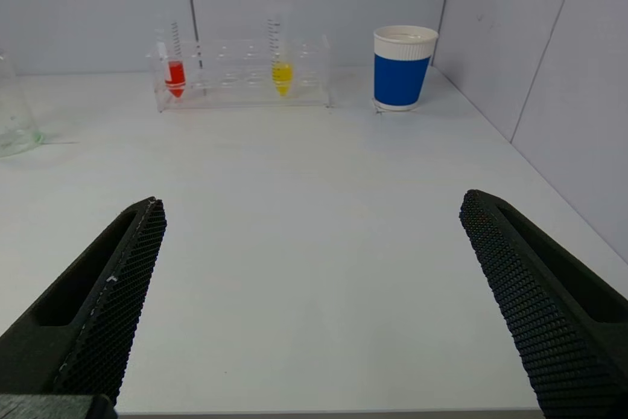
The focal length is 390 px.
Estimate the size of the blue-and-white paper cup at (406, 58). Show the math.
Physical span ≈ 10.8 cm
Endpoints: (406, 25), (406, 110)
Apparent span = 110 - 25 = 85 px
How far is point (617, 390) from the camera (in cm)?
6.3
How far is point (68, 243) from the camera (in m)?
0.322
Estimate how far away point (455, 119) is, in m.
0.490
